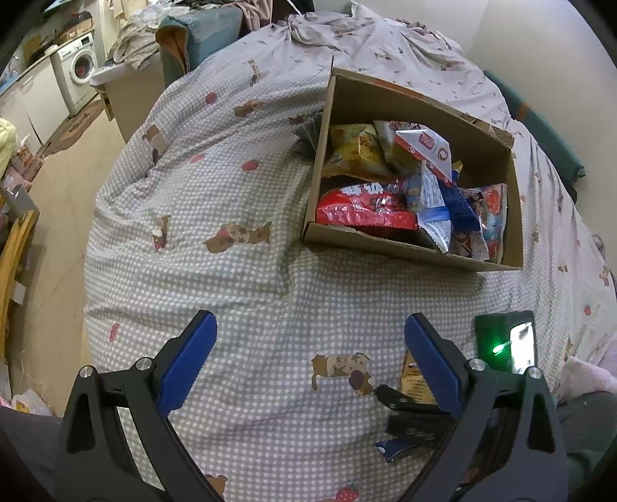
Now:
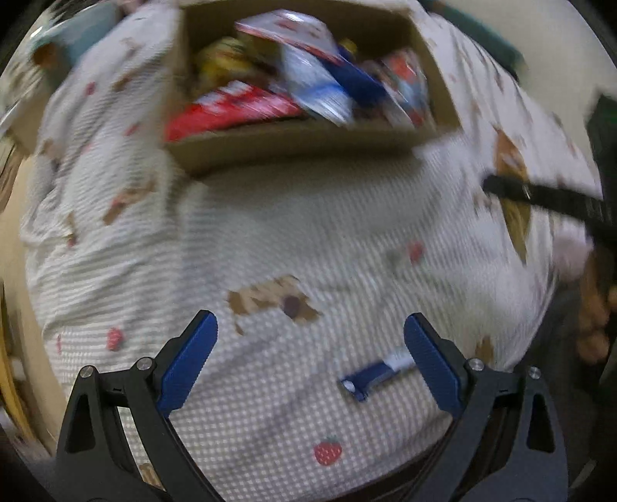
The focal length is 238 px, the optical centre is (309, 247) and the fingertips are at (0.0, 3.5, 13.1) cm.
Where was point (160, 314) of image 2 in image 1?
[247, 353]
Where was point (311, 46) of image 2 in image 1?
[436, 167]
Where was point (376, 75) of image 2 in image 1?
[472, 201]
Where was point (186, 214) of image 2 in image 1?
[296, 278]
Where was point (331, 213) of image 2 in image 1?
[407, 313]
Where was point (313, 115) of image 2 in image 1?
[424, 234]
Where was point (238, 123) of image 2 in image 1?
[373, 227]
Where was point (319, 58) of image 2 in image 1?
[438, 180]
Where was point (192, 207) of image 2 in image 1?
[304, 274]
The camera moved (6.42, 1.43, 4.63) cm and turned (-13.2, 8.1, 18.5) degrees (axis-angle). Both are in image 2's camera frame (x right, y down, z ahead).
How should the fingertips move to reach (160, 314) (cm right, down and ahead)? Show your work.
Match in image 1: (247, 353)
Lens distortion: too large to triangulate
Estimated depth ≈ 16.2 cm
Right of the camera ≈ -12.3 cm
Down from the camera ≈ 5.5 cm
From the fingertips = (right, down, depth) - fingertips = (-12.3, 5.5, 16.2) - (0.0, 3.5, 13.1) = (-12.3, 2.0, 3.1) cm
If I closed now, would that point be between the fingertips? no
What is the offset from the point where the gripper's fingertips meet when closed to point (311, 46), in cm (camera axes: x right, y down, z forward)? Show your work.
Match in image 1: (436, 167)
Lens distortion: too large to triangulate
Estimated depth ≈ 16.1 cm
Right of the camera ≈ 0.2 cm
Down from the camera ≈ -18.5 cm
From the fingertips = (right, down, depth) - fingertips = (0.2, -18.5, 16.1) - (0.0, 3.5, 13.1) = (0.2, -22.0, 3.0) cm
If I closed now, would that point be between the fingertips? no
